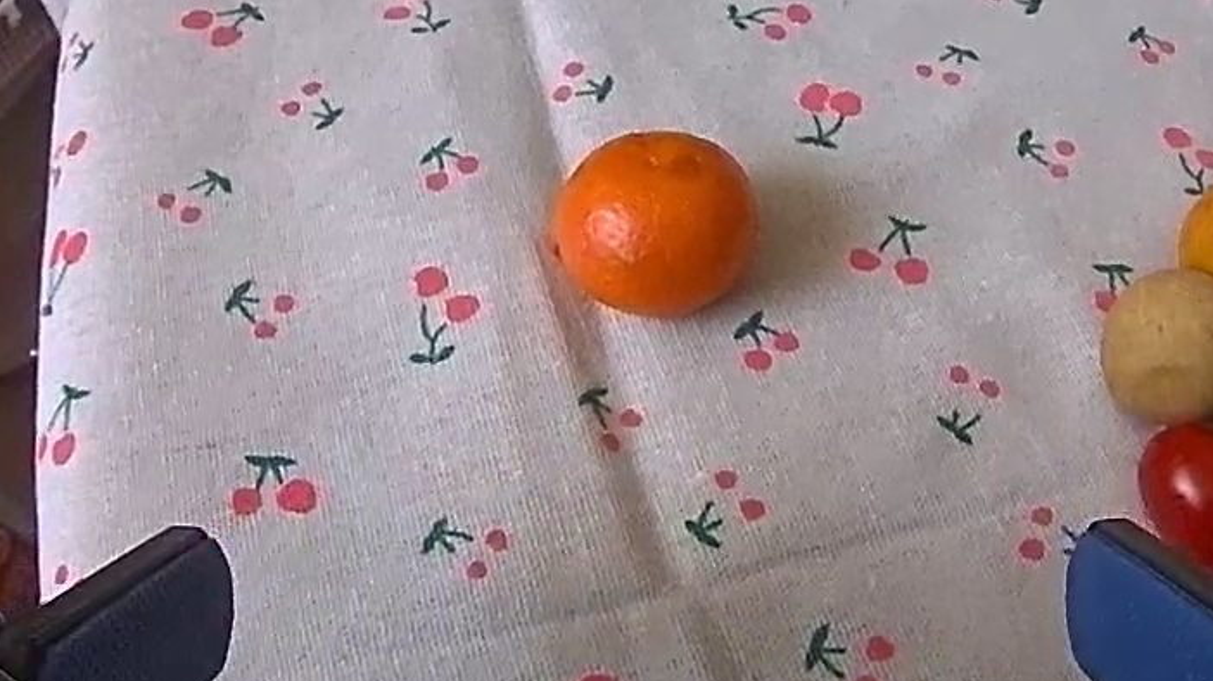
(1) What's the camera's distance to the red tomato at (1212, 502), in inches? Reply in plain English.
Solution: The camera sees the red tomato at (1212, 502) at a depth of 7.3 in.
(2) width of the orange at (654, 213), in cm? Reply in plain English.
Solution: From the image, the width of the orange at (654, 213) is estimated at 3.3 cm.
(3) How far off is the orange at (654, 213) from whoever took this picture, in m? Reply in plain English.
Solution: The orange at (654, 213) lies at roughly 0.204 m from the camera.
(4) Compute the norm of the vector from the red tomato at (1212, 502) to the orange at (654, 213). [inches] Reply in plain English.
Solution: The distance separating the red tomato at (1212, 502) and the orange at (654, 213) is roughly 3.9 in.
